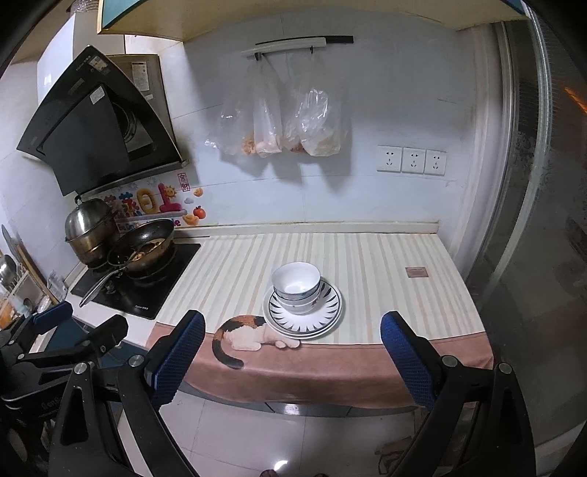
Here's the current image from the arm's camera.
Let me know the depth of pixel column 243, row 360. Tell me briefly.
Roughly 19.7 in.
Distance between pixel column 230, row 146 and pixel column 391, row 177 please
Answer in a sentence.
My estimate is 21.9 in.
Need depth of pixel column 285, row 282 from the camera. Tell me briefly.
About 23.0 in.
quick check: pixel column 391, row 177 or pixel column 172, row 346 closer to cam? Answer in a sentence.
It's pixel column 172, row 346.
